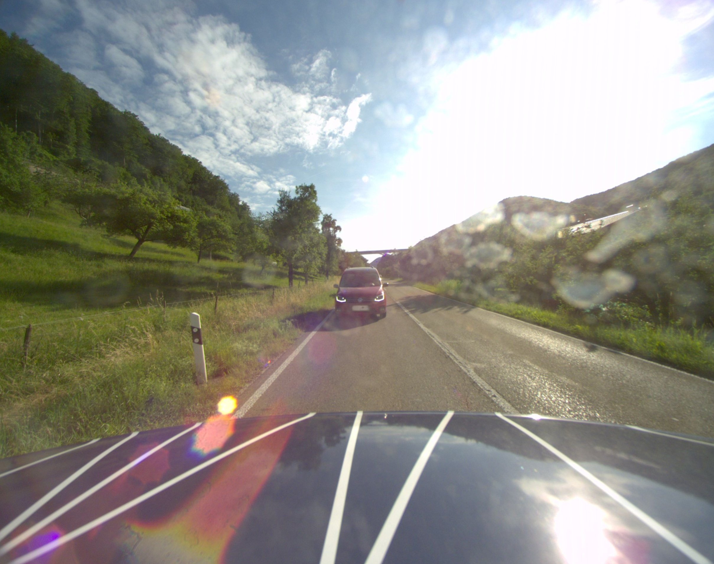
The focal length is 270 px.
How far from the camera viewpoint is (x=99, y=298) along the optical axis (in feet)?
41.4

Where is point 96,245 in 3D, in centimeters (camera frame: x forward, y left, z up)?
(2563, 2452, 349)

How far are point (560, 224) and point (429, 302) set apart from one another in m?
24.1

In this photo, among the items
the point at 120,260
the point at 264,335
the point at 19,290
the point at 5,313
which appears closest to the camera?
the point at 264,335

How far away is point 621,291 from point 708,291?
1796 mm

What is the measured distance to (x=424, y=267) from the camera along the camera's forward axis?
130 feet

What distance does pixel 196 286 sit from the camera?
1799 centimetres

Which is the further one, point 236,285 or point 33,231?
point 33,231

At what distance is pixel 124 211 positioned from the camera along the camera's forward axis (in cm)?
2034

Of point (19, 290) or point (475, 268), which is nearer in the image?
point (19, 290)

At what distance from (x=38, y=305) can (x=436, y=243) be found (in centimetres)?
3694

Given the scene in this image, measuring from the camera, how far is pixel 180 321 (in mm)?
9592

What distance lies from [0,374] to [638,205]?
29.2 meters

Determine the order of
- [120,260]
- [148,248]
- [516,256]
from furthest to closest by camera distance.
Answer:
[148,248] > [120,260] > [516,256]

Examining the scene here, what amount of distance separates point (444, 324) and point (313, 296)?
10551mm

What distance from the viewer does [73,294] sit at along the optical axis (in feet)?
40.1

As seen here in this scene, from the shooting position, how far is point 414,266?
142ft

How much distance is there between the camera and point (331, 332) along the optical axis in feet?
25.7

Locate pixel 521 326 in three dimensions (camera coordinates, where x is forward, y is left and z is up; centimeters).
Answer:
(768, -473, -127)

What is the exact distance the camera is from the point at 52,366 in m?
4.98

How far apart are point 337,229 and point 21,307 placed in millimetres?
31966

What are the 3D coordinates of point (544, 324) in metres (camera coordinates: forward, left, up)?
(7.38, -5.21, -1.18)

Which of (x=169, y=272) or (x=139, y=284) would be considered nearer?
(x=139, y=284)
